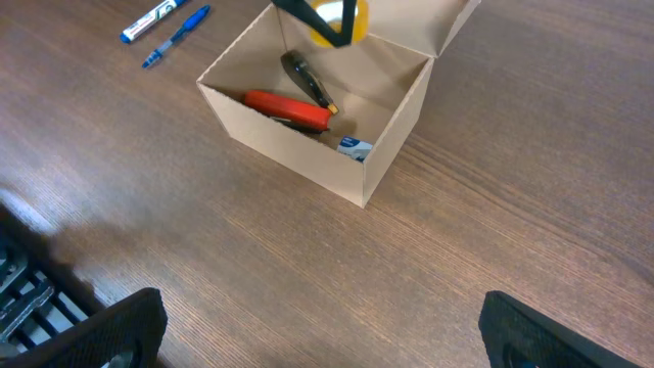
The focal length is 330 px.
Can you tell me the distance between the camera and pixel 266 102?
1.266 ft

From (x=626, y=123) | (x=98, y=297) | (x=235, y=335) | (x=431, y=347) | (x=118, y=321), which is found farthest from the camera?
(x=626, y=123)

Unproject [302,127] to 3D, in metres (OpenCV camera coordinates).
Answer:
(-0.025, -0.067, 0.403)

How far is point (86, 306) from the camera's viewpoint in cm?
34.8

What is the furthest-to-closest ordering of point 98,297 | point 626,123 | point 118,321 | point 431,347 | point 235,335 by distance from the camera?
1. point 626,123
2. point 98,297
3. point 235,335
4. point 431,347
5. point 118,321

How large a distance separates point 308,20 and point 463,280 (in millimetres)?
275

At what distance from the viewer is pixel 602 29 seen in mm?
433

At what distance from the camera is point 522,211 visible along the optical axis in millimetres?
344

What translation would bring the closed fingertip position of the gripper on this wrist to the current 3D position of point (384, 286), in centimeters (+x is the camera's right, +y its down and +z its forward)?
(6.0, 6.8, 23.2)

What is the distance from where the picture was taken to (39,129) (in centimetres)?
45.5

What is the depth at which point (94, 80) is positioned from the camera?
0.484m

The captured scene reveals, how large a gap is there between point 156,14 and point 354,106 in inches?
13.95

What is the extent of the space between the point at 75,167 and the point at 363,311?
40.0cm

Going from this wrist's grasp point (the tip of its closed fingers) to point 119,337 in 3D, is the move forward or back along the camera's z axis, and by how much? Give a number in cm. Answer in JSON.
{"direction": "back", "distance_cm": 2.1}

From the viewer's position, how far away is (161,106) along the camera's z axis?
0.450 meters

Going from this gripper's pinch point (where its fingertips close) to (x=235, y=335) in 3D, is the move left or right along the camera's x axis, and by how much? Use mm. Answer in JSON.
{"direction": "left", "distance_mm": 86}

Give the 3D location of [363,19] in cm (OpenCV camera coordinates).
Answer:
(3.5, -14.4, 29.3)

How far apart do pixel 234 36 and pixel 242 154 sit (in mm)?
207

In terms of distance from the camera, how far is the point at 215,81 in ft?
1.122

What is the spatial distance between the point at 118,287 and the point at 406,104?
35.1cm

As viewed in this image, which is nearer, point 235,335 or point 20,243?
point 235,335

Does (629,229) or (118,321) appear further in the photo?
(629,229)

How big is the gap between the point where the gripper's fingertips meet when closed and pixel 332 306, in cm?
24.5

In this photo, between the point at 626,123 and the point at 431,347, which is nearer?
the point at 431,347

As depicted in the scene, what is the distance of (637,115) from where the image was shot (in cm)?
37.7

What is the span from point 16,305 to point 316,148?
1.093ft

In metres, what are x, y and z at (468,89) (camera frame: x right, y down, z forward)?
(0.181, -0.117, 0.414)
